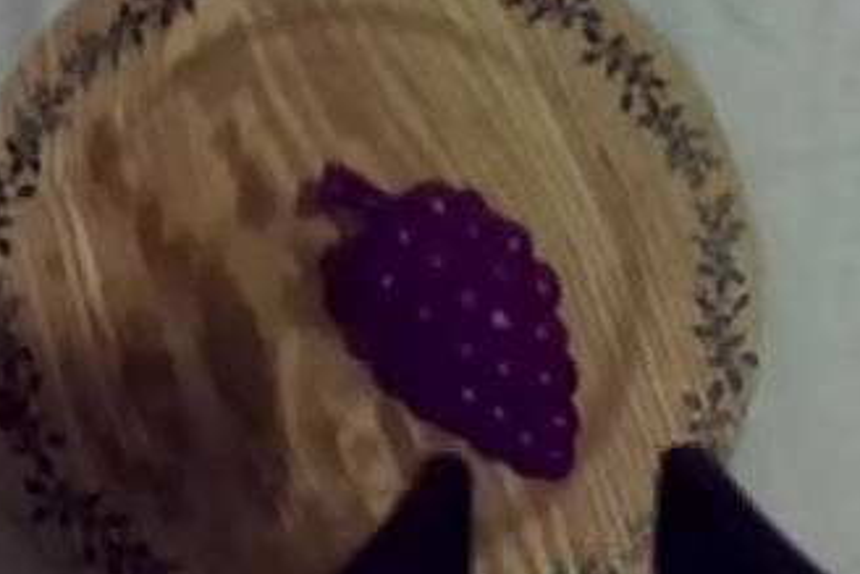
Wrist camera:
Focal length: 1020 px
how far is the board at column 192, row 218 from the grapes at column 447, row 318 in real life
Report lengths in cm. It comes to 11 centimeters.
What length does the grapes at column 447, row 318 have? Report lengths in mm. Looks like 135 millimeters.
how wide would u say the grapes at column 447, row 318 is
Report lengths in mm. Something like 83 millimeters.
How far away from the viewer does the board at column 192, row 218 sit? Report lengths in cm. About 39 centimeters from the camera.
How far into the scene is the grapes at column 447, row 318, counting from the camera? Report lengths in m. Roughly 0.37 meters.
